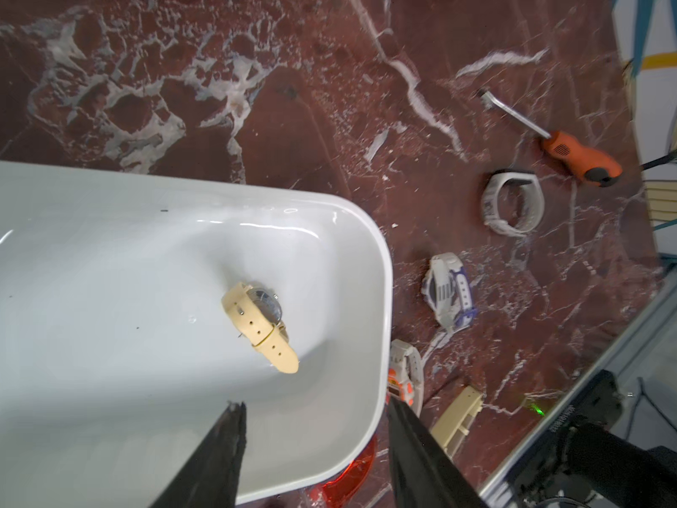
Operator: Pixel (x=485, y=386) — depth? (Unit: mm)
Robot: Approximately 324 millimetres.
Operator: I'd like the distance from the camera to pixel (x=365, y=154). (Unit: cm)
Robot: The camera is 24.3 centimetres from pixel (x=365, y=154).
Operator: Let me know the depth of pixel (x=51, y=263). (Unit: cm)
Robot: The depth is 15.7 centimetres.
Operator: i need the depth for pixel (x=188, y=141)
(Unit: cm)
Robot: Maybe 18.6 centimetres.
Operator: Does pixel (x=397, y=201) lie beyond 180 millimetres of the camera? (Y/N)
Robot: Y
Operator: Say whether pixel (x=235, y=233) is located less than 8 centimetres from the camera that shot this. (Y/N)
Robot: N
